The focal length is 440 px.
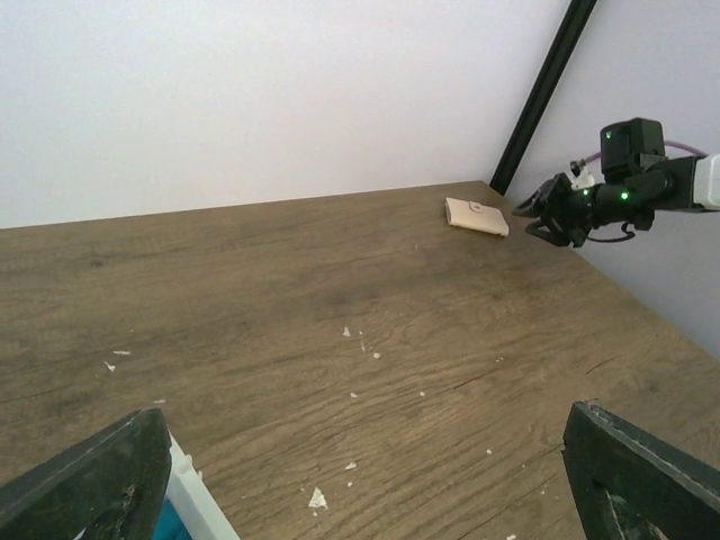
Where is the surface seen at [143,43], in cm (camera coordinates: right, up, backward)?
(-24.4, 25.4, -48.0)

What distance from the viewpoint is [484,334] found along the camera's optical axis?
1.848 feet

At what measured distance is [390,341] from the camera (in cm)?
51.9

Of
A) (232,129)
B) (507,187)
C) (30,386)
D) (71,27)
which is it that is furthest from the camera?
(507,187)

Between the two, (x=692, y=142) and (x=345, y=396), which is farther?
(x=692, y=142)

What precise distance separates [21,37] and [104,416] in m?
0.38

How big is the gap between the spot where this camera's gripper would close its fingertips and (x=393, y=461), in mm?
337

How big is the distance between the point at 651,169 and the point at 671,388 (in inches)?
11.04

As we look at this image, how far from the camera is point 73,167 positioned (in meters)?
0.52

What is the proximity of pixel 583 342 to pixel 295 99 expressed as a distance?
0.52 metres

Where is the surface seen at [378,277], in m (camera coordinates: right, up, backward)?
(0.019, -0.005, -0.608)

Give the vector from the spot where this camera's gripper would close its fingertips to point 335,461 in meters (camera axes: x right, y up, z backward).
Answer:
(-0.026, -0.132, -0.295)

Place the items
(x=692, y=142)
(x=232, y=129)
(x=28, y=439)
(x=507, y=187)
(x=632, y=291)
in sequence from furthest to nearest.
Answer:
(x=507, y=187)
(x=632, y=291)
(x=692, y=142)
(x=232, y=129)
(x=28, y=439)

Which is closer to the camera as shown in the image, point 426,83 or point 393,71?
point 393,71

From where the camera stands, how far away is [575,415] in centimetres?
9.1

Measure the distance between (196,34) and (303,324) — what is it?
13.99 inches

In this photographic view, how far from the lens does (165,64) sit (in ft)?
1.66

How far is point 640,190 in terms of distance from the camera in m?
0.52

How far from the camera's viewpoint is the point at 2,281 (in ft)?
1.52

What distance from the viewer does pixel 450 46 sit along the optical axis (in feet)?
2.26

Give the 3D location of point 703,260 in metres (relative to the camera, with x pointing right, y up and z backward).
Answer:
(0.521, 0.021, -0.669)

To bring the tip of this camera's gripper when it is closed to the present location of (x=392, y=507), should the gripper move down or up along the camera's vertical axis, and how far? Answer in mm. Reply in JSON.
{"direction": "down", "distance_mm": 163}

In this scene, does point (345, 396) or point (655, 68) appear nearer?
point (345, 396)

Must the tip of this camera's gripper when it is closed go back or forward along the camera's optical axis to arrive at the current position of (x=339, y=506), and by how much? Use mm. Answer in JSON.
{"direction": "forward", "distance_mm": 266}

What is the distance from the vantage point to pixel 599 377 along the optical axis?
54.8cm

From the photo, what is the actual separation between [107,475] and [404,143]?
750 mm

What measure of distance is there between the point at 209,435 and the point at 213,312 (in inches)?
5.98
